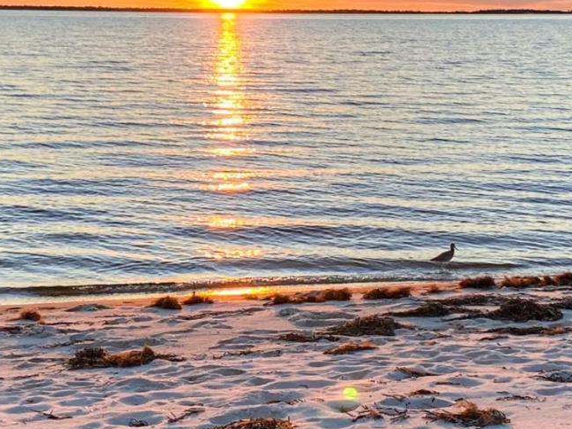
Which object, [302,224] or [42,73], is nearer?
[302,224]

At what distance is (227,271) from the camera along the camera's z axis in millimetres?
19448

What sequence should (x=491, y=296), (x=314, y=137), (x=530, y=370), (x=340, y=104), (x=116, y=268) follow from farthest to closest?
(x=340, y=104) → (x=314, y=137) → (x=116, y=268) → (x=491, y=296) → (x=530, y=370)

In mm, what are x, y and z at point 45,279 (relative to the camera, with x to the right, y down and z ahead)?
(-4943, 1340, 18745)

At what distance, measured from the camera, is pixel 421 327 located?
1249 centimetres

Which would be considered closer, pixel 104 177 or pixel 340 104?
pixel 104 177

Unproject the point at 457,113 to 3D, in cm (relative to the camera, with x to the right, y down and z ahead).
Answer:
(878, -516, 4685)

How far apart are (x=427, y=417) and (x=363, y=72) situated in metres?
72.5

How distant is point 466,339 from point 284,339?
235 centimetres

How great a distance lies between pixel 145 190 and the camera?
27.4 metres

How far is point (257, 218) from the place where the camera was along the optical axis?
23.9 m

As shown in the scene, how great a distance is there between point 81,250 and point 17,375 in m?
10.5

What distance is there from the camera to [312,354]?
1087 cm

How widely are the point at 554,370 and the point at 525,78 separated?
6320cm

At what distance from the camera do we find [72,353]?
458 inches

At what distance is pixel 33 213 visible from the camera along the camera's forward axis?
78.6 feet

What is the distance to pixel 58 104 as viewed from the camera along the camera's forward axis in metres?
49.3

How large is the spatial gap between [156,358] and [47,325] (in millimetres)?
3280

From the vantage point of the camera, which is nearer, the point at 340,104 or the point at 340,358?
the point at 340,358

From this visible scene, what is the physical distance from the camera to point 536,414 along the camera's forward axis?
7.82 meters

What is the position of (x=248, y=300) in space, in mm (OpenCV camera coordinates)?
(-660, 1515, 16154)

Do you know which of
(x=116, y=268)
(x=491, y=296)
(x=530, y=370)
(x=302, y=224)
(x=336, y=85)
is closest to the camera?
(x=530, y=370)

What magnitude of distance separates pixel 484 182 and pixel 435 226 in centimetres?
589
